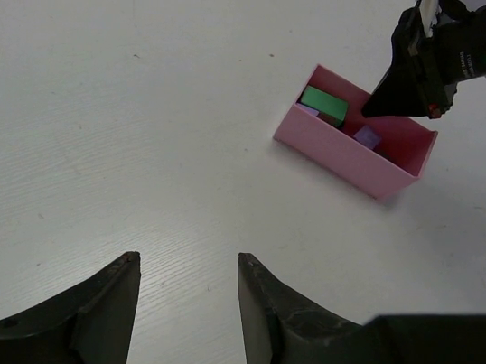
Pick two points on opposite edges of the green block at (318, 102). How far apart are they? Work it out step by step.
Real span ~ 6.0 cm
Opposite edges: (302, 94), (344, 115)
Span in pixels = sqrt((344 - 302)**2 + (115 - 94)**2) = 47 px
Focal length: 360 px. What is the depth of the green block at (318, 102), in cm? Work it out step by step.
Depth = focal length * real span / span in pixels = 360 * 6.0 / 47 = 46.0 cm
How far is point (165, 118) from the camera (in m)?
0.45
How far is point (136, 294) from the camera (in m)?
0.14
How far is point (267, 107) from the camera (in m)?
0.49
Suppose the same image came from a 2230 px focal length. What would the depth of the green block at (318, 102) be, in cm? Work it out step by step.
Depth = focal length * real span / span in pixels = 2230 * 6.0 / 47 = 284.7 cm
